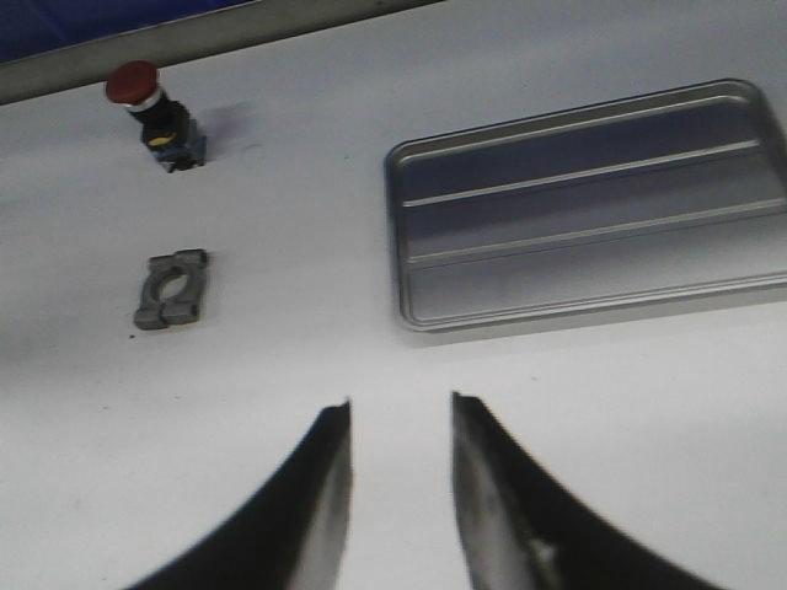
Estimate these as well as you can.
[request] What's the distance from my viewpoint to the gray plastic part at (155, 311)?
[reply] 39.2 cm
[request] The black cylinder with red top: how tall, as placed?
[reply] 7.7 cm
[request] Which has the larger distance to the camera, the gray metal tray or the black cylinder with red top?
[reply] the black cylinder with red top
